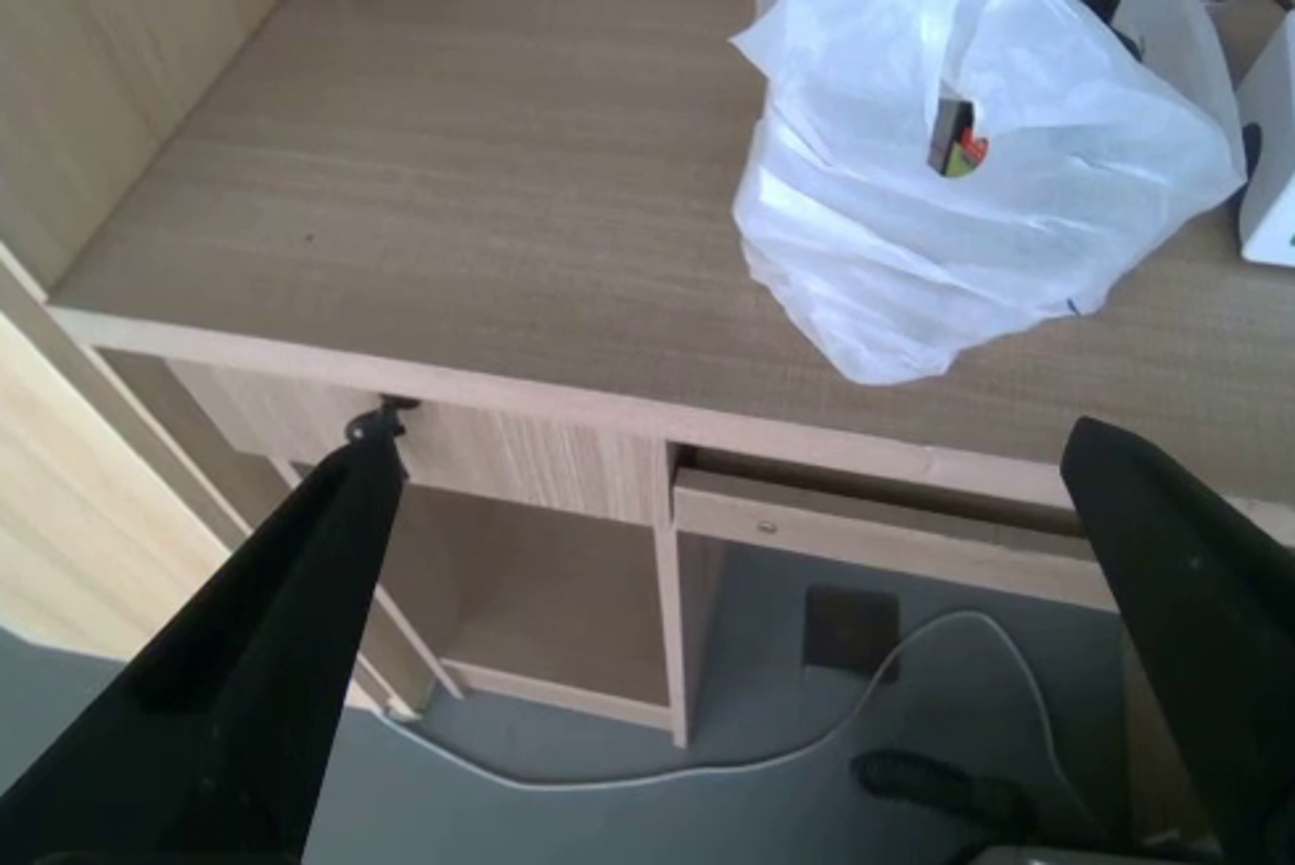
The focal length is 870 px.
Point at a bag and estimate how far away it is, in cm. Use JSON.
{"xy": [995, 183], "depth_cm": 32.0}
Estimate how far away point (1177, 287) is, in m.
0.42
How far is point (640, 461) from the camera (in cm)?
46.2
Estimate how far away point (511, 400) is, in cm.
41.3
